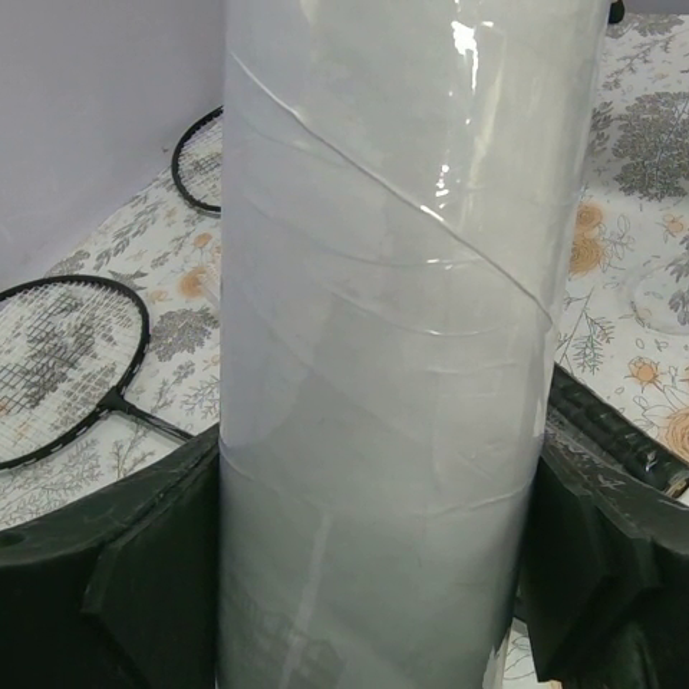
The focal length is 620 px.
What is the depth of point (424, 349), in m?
0.086
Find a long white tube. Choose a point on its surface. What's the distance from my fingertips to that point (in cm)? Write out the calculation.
Where the fingertips would meet: pixel (384, 429), depth ≈ 14.9 cm
Long white tube: pixel (409, 104), depth ≈ 7.9 cm
Ahead = object depth − fingertip depth = 7.9 − 14.9 = -7.0 cm
Right of the fingertips ≈ 0.4 cm
Down from the fingertips ≈ -5.0 cm
Total distance = √(ahead² + right² + down²) = √((-7.0)² + 0.4² + (-5.0)²) = 8.6 cm
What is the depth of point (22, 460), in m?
0.444
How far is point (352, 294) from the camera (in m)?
0.085
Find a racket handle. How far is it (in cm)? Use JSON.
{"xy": [114, 402], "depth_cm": 46.2}
